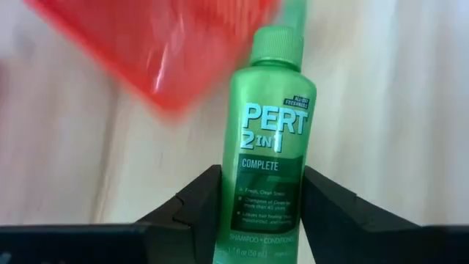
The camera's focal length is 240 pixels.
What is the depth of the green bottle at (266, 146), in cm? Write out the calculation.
Real size ≈ 3.1 cm
Edge pixels: (225, 142), (306, 151)
Apparent size = sqrt((306 - 225)^2 + (151 - 142)^2) = 81 px
Distance from the camera = focal length * real size / apparent size = 240 * 3.1 / 81 = 9.2 cm
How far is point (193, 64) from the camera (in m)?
0.190
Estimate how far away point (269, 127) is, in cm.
8.5
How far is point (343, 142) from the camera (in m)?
0.214
